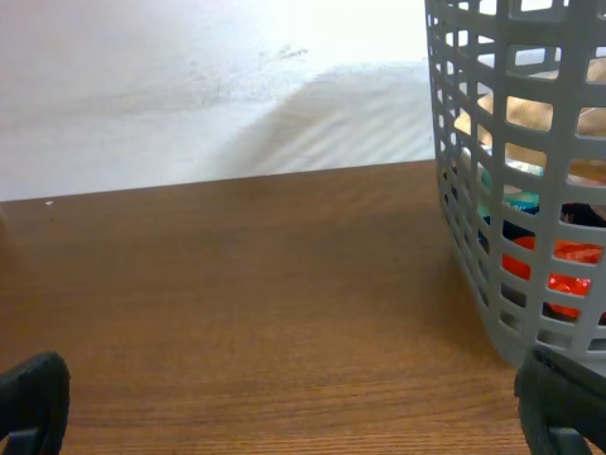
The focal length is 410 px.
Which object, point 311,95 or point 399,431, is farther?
point 311,95

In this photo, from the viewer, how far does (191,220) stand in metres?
0.54

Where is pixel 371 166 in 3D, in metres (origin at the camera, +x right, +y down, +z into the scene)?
(0.104, -0.092, 0.616)

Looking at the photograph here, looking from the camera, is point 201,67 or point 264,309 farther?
point 201,67

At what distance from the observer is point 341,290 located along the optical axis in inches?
15.13

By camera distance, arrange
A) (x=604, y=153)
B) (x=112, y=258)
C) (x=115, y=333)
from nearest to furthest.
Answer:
(x=604, y=153) < (x=115, y=333) < (x=112, y=258)

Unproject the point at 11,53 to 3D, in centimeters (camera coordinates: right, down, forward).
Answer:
(-40.8, -24.3, 58.1)

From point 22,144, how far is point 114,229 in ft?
0.82

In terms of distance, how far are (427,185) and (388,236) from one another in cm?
13.3

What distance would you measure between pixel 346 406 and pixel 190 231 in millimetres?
314

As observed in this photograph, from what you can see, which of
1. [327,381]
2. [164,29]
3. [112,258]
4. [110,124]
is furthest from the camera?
[110,124]

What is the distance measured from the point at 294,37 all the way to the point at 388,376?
443 mm

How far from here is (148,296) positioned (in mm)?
414

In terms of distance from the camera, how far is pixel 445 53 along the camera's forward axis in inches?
11.13

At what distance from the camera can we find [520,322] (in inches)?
10.21

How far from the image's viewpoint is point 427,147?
61.0cm

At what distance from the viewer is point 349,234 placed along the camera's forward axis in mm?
465

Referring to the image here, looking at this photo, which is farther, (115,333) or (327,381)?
(115,333)

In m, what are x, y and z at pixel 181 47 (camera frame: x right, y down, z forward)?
(-0.165, -0.245, 0.560)

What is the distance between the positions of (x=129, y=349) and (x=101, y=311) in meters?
0.07

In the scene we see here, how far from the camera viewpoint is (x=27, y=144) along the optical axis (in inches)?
25.48

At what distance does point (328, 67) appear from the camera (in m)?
0.56

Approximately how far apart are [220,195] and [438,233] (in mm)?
312
